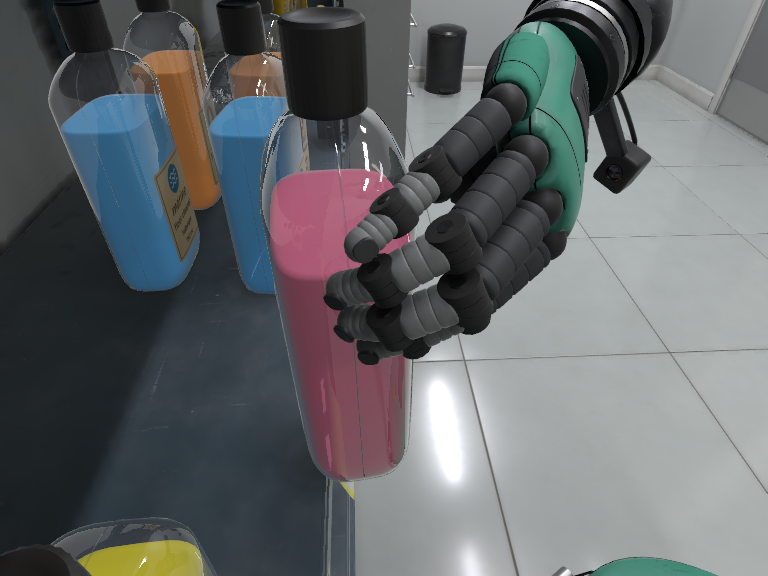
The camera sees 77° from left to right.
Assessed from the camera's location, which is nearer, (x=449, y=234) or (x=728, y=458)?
(x=449, y=234)

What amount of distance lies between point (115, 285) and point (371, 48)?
145.1cm

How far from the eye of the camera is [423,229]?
1.906 metres

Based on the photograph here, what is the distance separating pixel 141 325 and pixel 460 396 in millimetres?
984

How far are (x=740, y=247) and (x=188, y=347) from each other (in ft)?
6.851

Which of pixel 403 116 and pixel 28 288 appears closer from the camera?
pixel 28 288

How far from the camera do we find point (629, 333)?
1466 millimetres

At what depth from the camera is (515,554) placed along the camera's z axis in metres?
0.973

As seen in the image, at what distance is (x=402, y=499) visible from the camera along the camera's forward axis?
1059 millimetres

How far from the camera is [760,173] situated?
231.8 cm

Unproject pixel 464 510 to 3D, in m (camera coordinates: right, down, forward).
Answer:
(0.173, 0.479, 1.041)

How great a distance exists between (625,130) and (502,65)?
297.5cm

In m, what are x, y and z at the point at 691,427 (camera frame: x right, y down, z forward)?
(0.769, 0.349, 1.209)

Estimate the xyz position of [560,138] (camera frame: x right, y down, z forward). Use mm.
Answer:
(65, -55, 179)

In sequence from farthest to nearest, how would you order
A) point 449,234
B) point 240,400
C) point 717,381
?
point 717,381
point 240,400
point 449,234

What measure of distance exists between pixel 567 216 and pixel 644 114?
3281mm

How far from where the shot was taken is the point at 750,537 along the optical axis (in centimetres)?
100.3

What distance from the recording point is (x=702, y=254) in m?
1.791

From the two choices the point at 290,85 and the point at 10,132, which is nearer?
the point at 290,85

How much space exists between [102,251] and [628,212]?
79.81 inches

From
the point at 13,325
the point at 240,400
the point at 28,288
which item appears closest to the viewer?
the point at 240,400

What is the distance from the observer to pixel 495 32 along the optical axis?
3.219 metres

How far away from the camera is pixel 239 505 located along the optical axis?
0.979ft
